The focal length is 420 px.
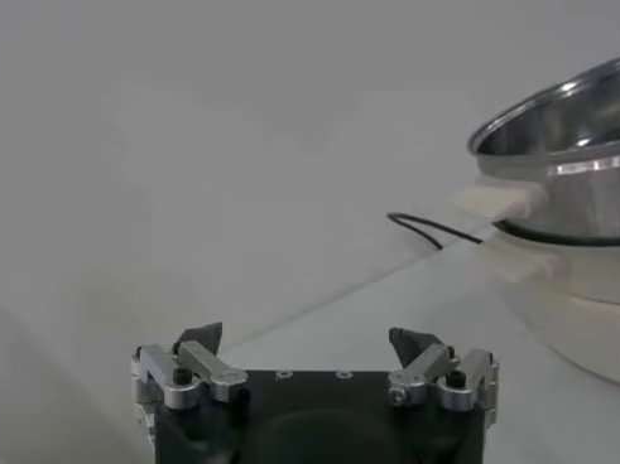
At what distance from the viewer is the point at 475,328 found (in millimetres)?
511

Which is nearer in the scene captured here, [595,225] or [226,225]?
[595,225]

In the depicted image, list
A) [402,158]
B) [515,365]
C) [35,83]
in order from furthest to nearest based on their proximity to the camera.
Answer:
[402,158]
[35,83]
[515,365]

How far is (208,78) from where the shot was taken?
560mm

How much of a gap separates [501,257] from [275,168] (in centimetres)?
34.7

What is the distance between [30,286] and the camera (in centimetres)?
56.3

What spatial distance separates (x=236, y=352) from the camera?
0.642 meters

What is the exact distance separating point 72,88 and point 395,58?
0.447m

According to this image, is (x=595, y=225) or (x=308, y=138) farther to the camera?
(x=308, y=138)

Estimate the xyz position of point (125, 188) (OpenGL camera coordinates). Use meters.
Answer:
(-0.258, 0.061, -0.565)

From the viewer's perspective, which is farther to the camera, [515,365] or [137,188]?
[137,188]

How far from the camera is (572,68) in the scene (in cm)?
68.5

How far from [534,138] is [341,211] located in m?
0.280

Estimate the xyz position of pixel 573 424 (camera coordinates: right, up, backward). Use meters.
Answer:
(0.213, -0.156, -0.347)

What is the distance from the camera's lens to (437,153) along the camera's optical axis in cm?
66.5

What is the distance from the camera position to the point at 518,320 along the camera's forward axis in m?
0.492

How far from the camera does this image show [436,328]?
0.539 meters

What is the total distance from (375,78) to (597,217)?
39.9 centimetres

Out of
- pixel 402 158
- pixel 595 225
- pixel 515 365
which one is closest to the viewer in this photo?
pixel 595 225

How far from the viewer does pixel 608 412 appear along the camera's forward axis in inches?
13.55

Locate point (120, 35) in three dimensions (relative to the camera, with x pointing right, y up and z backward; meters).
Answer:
(-0.245, 0.253, -0.523)

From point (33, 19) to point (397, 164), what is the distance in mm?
527

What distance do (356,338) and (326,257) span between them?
0.470 ft
